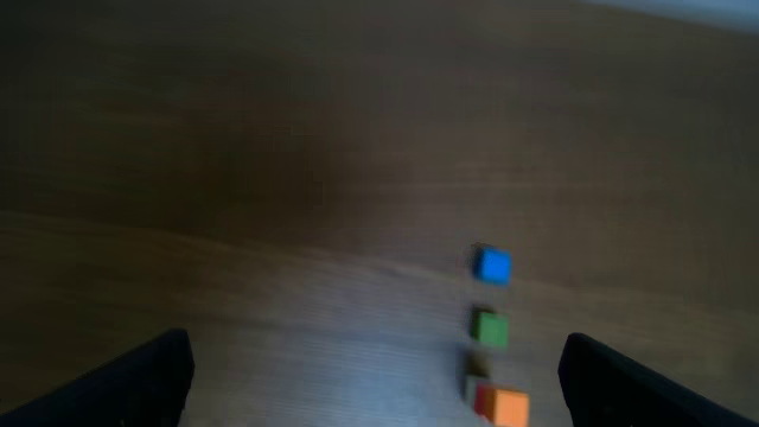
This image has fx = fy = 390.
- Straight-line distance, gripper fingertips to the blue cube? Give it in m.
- 0.312 metres
